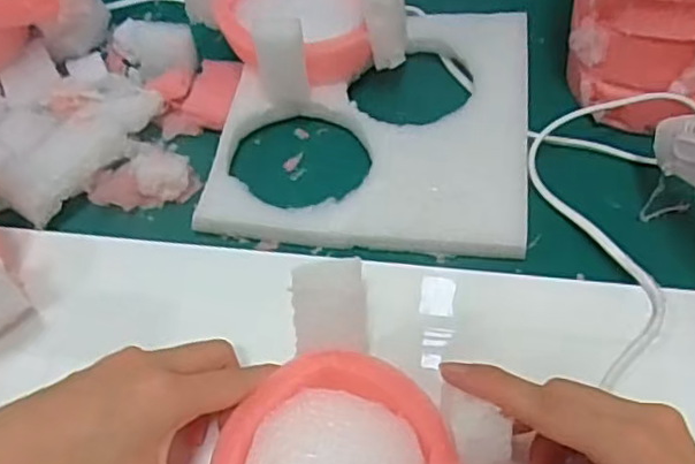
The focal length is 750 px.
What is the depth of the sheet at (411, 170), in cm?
43.6
